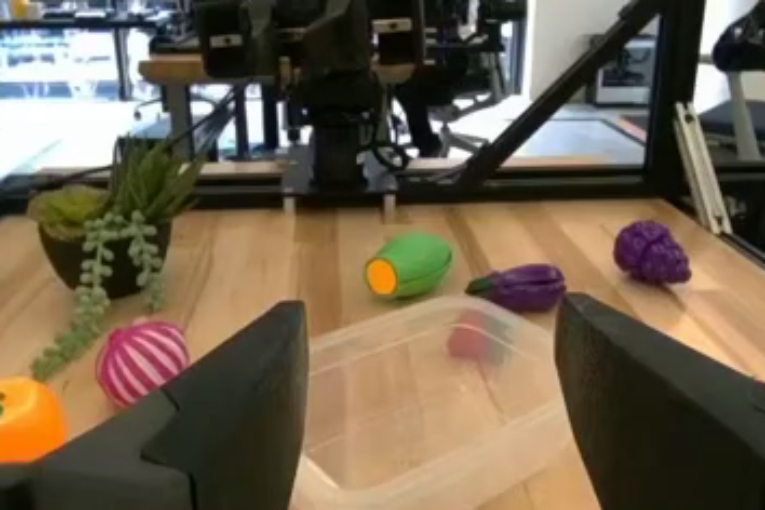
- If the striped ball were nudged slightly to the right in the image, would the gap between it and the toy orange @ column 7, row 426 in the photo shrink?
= no
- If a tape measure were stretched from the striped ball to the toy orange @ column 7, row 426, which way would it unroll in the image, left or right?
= left
